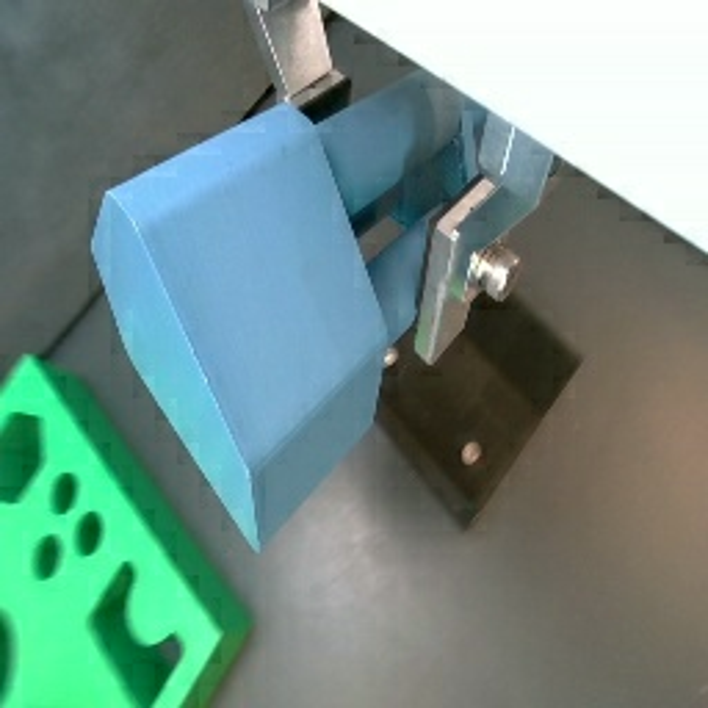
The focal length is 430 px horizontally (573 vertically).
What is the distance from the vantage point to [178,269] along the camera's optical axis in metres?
0.09

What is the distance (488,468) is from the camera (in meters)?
0.29

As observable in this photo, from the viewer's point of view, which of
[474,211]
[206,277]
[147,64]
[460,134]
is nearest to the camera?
[206,277]

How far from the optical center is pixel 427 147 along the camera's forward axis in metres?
0.14

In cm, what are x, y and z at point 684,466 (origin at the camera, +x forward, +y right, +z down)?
(27.0, 21.3, 5.2)

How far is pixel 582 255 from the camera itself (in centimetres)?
31.6

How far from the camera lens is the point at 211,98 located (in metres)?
0.39

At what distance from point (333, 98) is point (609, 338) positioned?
9.62 inches

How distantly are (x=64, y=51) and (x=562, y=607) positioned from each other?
474mm

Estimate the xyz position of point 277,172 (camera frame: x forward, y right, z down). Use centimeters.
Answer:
(10.4, -1.6, -3.3)

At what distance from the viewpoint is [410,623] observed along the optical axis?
0.28m

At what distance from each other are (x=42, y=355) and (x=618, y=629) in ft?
1.55

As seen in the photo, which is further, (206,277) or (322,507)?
(322,507)

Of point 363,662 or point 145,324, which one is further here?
point 363,662

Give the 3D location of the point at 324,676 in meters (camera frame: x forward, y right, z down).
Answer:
(0.282, -0.014, 0.157)

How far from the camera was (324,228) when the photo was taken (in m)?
0.11

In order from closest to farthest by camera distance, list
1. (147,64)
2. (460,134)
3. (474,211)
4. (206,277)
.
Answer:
(206,277) < (474,211) < (460,134) < (147,64)

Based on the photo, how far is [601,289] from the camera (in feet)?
1.01

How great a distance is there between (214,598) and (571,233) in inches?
12.54

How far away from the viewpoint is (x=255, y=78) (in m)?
0.40

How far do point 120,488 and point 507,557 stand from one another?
0.847 feet

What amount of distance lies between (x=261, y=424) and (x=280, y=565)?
0.768ft

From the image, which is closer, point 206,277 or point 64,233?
point 206,277
